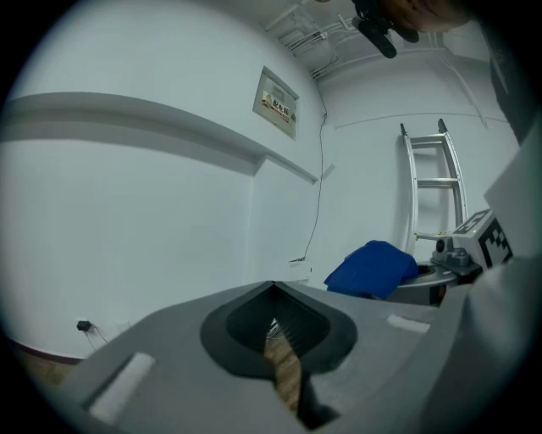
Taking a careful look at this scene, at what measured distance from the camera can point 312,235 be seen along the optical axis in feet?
4.37

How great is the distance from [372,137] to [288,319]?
161.5cm

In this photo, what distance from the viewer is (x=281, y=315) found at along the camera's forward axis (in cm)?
9.0

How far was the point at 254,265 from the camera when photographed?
2.888 feet

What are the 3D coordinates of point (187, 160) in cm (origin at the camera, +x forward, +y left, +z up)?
(60.2, 47.4, 31.5)

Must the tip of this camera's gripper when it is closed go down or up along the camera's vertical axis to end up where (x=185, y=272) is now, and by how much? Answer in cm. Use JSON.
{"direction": "down", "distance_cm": 26.7}

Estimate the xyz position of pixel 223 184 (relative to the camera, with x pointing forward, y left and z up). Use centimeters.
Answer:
(77.0, 30.9, 20.9)

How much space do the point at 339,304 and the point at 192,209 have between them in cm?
76.9

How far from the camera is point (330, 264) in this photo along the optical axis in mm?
1198

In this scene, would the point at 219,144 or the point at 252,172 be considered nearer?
the point at 219,144

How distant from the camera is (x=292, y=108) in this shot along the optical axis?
3.278 ft

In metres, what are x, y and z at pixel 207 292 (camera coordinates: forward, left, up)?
(0.717, 0.426, -0.499)

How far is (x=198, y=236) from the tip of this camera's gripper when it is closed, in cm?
72.0

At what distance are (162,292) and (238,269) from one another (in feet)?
1.69

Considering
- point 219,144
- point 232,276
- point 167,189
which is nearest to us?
point 167,189

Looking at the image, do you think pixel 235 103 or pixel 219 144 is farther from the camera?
pixel 219 144

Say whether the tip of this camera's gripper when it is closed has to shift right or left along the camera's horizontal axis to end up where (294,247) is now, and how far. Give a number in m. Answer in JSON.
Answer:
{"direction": "right", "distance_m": 0.190}

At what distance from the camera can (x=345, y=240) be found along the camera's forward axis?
1.14 m

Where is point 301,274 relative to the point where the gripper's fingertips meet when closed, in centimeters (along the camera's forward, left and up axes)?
(105.2, -27.5, -50.1)

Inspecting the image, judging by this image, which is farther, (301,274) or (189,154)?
(301,274)

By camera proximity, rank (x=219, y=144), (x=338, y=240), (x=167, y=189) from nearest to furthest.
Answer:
(x=167, y=189), (x=219, y=144), (x=338, y=240)

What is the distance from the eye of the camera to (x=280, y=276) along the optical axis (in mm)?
1060

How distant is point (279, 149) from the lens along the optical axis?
33.28 inches

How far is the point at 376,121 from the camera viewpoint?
3.058 feet

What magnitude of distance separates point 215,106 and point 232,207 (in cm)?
60.2

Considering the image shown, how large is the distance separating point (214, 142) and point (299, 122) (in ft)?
2.63

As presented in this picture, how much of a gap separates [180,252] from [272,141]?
0.90 m
